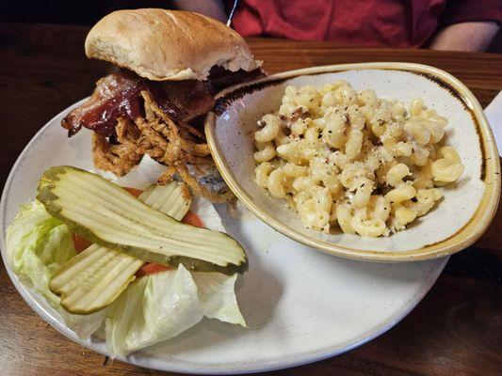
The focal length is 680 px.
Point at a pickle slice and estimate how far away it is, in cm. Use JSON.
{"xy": [135, 224], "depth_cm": 37.9}
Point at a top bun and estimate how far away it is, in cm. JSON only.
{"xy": [167, 44], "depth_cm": 40.3}
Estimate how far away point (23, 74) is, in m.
0.553
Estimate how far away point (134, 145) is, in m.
0.426
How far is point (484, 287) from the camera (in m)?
0.392
